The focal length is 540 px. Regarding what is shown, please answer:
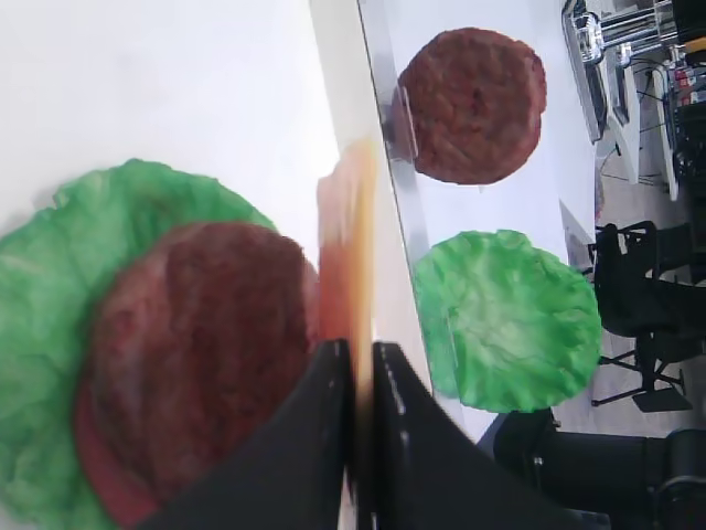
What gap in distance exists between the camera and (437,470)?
0.07 m

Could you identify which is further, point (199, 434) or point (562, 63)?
point (562, 63)

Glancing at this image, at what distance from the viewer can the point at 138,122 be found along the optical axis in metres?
0.20

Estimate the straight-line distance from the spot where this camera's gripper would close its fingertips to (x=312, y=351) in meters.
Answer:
0.07

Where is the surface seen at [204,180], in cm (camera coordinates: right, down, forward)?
(-5.2, -2.1, 18.7)

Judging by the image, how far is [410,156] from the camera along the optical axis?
29.6 centimetres

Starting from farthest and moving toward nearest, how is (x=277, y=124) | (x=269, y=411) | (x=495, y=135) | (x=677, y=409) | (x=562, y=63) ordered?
1. (x=677, y=409)
2. (x=562, y=63)
3. (x=495, y=135)
4. (x=277, y=124)
5. (x=269, y=411)

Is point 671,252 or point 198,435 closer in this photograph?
point 198,435

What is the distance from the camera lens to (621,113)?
1.50 m

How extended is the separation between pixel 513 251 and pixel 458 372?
8.7cm

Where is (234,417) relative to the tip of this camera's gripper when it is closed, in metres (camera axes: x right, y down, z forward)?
(-0.036, 0.023, 0.038)

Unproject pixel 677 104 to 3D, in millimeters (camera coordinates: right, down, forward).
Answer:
(1413, -603, 2385)

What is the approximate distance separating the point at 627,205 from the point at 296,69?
13.478ft

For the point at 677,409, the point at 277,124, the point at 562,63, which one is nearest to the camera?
the point at 277,124

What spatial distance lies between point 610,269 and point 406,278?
3.18m

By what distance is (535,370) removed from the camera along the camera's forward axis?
32.7 cm

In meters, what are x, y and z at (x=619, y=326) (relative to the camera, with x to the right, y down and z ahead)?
(1.497, 0.474, 3.082)

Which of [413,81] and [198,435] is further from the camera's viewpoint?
[413,81]

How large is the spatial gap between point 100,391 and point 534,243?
51.7cm

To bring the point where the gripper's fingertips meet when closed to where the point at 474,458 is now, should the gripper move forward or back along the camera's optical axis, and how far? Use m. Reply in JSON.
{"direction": "back", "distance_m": 0.047}

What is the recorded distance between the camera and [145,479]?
14.1 centimetres

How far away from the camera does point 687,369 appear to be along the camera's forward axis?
11.546 ft

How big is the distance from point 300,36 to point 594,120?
41.05 inches

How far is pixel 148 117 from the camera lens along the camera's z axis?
0.652ft

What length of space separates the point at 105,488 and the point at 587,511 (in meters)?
0.44

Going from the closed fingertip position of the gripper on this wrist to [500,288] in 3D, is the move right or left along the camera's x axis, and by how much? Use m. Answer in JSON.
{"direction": "right", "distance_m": 0.087}

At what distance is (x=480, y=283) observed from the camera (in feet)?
1.08
